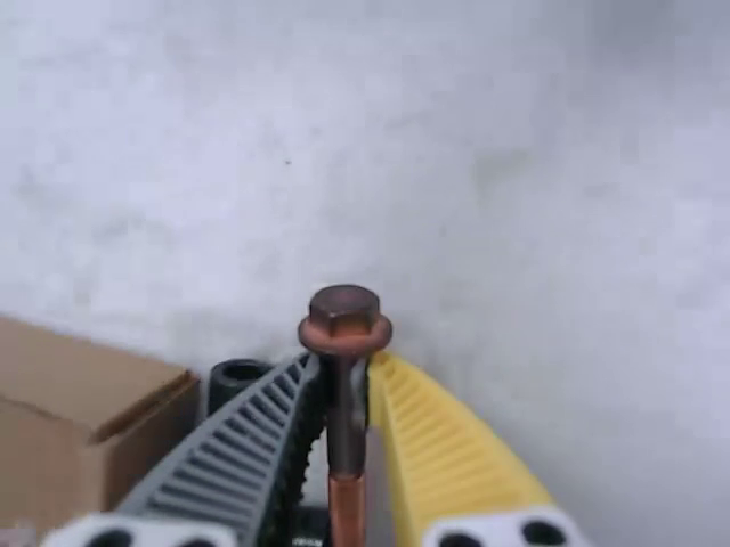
more distant: the copper bolt @ <345, 321> or the point at <586, 528>: The point at <586, 528>.
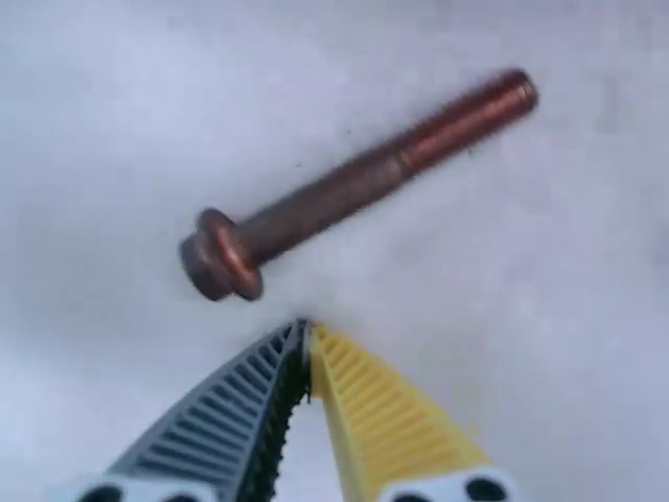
more distant: the point at <46, 270> or the point at <445, 473>: The point at <46, 270>.
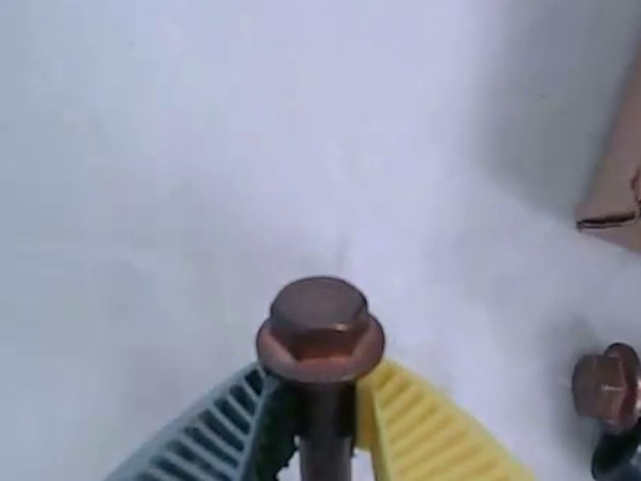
more distant: the copper bolt @ <321, 341> or the point at <405, 289>: The point at <405, 289>.
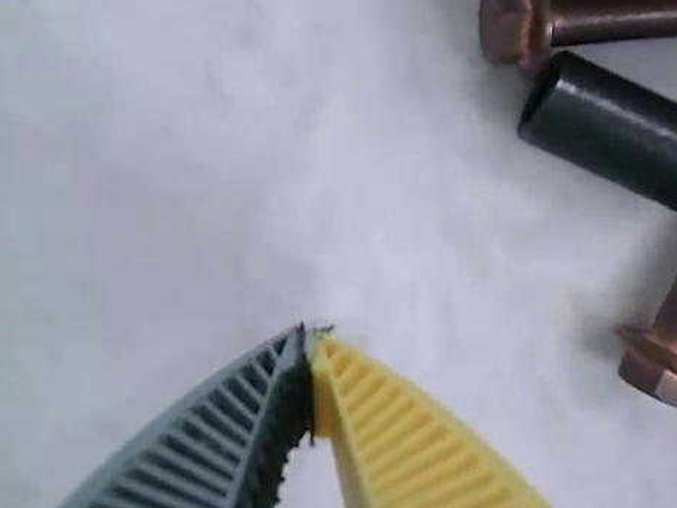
more distant: the point at <0, 87> or the sleeve @ <627, 133>: The point at <0, 87>.
